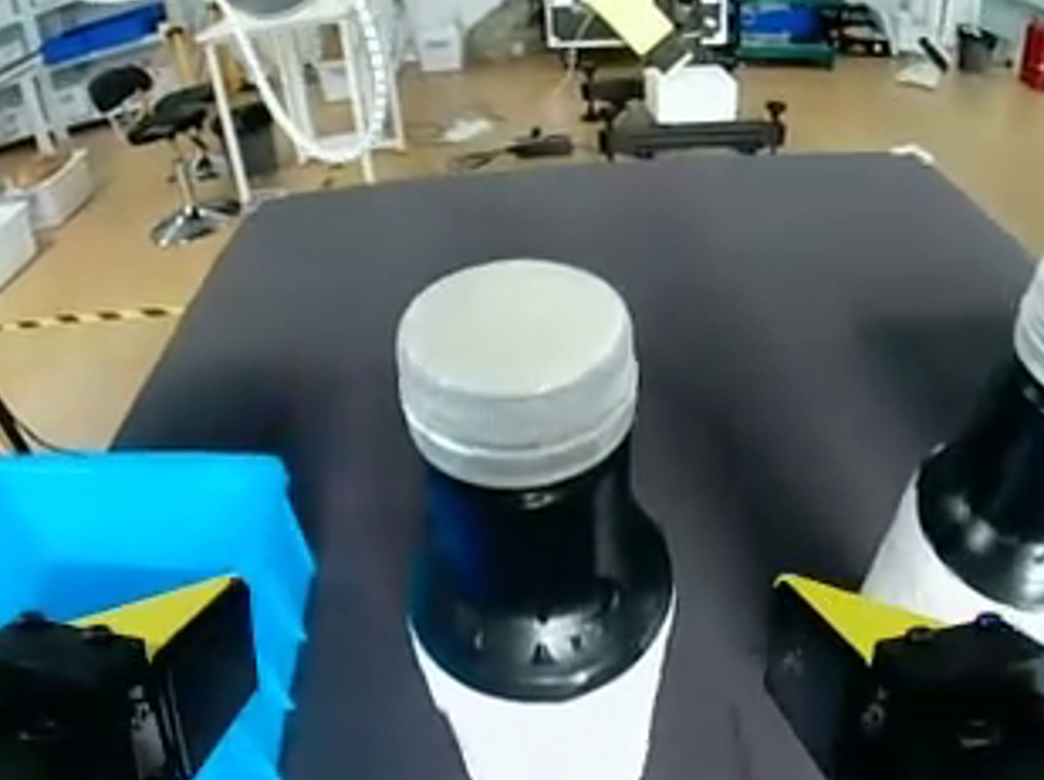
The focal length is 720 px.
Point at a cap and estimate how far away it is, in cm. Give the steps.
Position in the image: (518, 346)
Endpoints: (400, 374), (636, 374)
Size in the image = 636 - 400 = 236 px
True size ~ 3.6 cm
Distance = focal length * true size / size in the image = 720 * 3.6 / 236 = 11.0 cm
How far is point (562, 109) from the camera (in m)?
3.067
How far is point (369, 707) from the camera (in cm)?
25.0
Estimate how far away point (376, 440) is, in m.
0.376
